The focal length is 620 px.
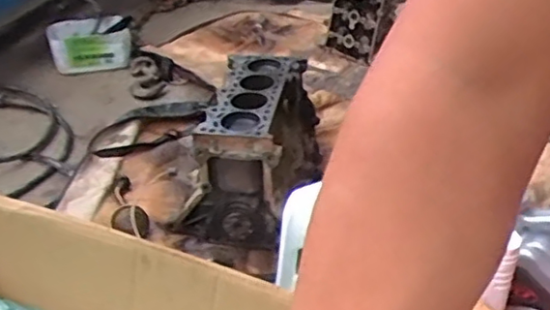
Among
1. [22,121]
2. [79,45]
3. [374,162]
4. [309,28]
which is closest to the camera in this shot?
[374,162]

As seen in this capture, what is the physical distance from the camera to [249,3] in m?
2.197

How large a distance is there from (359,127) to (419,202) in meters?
0.042

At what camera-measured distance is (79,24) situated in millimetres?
1815

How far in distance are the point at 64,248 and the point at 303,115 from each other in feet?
2.311

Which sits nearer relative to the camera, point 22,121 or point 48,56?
point 22,121

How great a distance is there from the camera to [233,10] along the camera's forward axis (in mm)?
2173

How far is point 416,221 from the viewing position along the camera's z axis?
270 millimetres

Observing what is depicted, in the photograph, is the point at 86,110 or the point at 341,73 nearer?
the point at 86,110

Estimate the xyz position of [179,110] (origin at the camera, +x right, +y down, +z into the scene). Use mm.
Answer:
(-238, -110, 1552)

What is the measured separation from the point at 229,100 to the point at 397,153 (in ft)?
2.990

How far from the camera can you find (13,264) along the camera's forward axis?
76.6cm

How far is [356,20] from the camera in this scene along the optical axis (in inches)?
71.41

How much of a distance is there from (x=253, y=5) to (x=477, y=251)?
78.43 inches

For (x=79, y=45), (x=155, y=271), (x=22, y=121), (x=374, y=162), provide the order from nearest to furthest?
(x=374, y=162), (x=155, y=271), (x=22, y=121), (x=79, y=45)

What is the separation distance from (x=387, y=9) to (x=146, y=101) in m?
0.715

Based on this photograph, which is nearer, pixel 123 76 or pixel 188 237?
pixel 188 237

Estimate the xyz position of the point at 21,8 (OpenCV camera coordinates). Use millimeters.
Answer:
(-747, -432, 1839)

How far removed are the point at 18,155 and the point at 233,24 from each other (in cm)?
91.7

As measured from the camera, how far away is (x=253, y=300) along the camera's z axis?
657 millimetres

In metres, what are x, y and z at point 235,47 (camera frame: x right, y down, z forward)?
(-0.124, -0.335, 1.950)

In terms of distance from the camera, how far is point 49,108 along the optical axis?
160.4 centimetres

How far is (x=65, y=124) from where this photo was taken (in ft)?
5.160
